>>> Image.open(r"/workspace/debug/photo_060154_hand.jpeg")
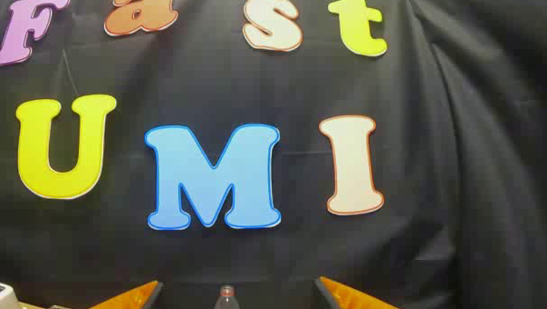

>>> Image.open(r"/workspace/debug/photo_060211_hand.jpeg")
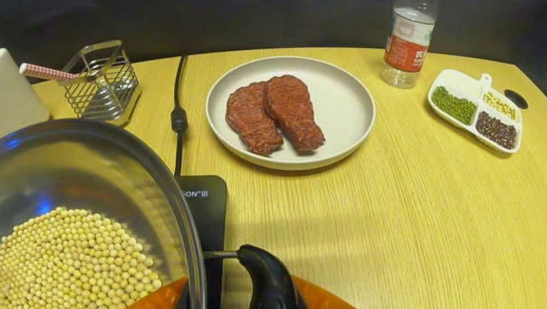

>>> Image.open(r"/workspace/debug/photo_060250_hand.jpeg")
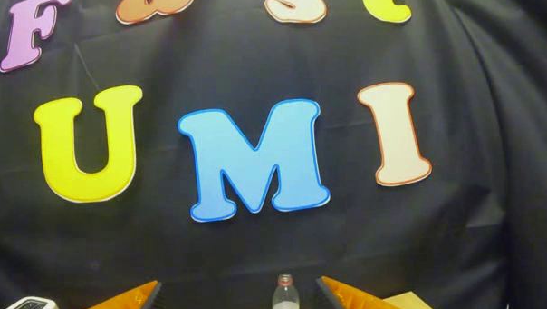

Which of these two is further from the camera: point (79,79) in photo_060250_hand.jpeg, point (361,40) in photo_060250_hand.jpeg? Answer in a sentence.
Point (361,40) in photo_060250_hand.jpeg is farther.
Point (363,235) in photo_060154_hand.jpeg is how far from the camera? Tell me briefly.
About 0.784 m from the camera.
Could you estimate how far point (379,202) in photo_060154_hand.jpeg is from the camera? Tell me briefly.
Estimated at 0.802 m.
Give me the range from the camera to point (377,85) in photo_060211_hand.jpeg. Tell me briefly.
Around 0.424 m.
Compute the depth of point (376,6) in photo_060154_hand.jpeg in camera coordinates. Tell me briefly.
Looks like 0.945 m.
